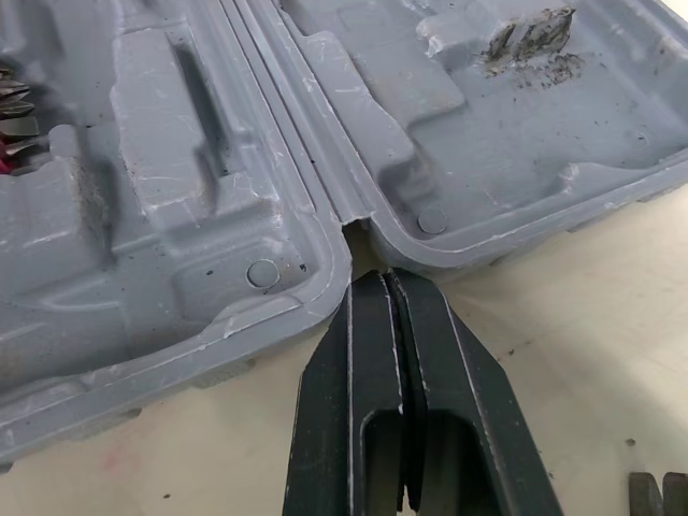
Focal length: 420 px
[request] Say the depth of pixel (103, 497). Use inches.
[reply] 3.4 inches
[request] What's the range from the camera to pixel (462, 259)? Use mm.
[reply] 90 millimeters
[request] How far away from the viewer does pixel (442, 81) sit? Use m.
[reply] 0.128 meters
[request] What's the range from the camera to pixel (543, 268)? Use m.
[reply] 0.115 meters
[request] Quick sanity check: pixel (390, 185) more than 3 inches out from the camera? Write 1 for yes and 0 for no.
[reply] 1
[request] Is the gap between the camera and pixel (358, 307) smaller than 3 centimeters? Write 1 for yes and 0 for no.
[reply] 0
